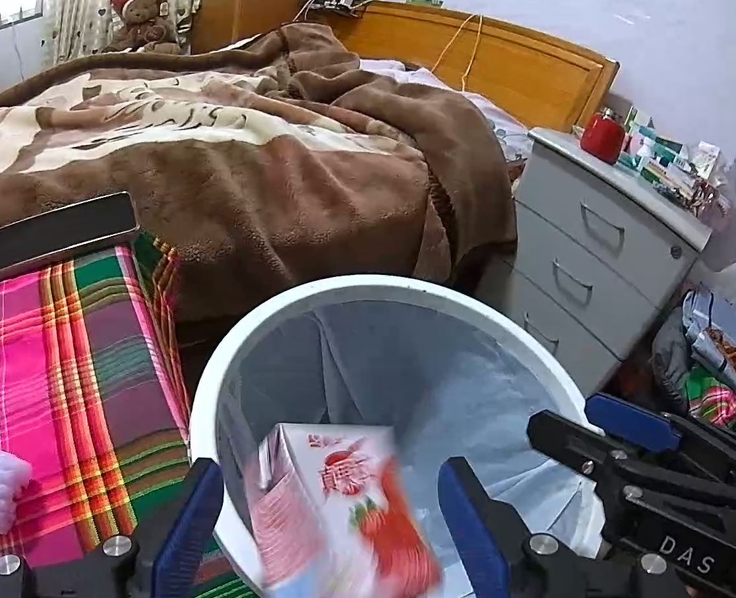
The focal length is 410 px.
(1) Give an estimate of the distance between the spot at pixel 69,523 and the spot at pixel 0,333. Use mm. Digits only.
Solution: 150
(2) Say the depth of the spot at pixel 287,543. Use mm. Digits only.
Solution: 117
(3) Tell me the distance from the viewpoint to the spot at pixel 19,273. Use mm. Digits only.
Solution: 232
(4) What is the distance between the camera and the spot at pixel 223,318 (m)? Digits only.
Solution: 0.546
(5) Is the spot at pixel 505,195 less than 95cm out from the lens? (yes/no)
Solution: Yes.
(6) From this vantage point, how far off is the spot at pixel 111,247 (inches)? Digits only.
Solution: 10.9
